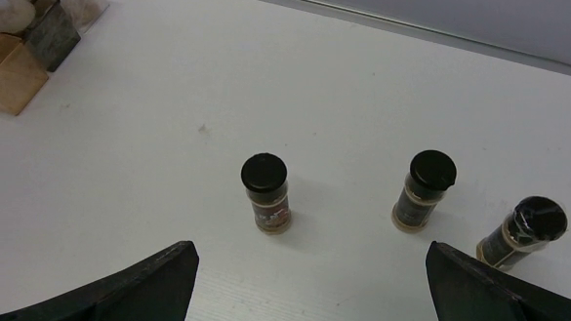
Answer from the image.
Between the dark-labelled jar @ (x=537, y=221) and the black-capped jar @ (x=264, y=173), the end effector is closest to the black-capped jar.
